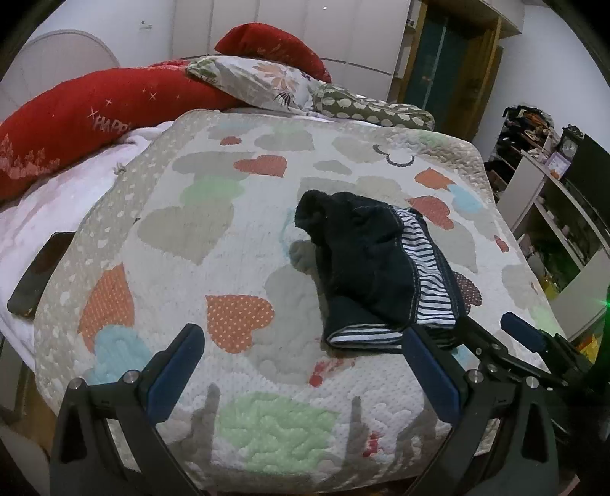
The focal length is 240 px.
Operator: Report the depth value at the pants at pixel 374,260. Give it in mm. Digits only.
Robot: 188
Operator: How far is point 498,282 from where the picture was taken? Give it in mm. Digits only.
Robot: 260
Operator: Need to know the nearer one: point 231,155 or point 121,219.
Robot: point 121,219
Operator: Please tell me the depth of point 209,260 as seen from the camera. Give it in mm. Digits only.
Robot: 225
